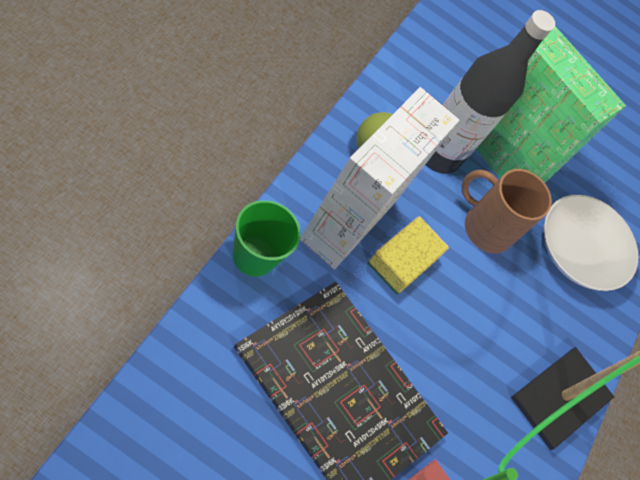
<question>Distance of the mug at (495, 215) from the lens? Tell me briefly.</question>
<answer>The mug at (495, 215) sits about 1.157 meters away.</answer>
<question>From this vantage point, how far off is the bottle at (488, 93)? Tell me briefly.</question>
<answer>About 1.097 meters from the camera.</answer>
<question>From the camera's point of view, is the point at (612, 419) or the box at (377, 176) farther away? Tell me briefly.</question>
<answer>I'd go with the point at (612, 419).</answer>
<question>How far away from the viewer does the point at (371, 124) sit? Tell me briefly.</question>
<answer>Its depth is about 1.184 meters.</answer>
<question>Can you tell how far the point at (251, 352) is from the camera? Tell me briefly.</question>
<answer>Looks like 1.038 meters.</answer>
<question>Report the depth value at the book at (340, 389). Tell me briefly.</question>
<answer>I'd say 1.051 meters.</answer>
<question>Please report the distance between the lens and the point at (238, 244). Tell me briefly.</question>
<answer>1.036 meters.</answer>
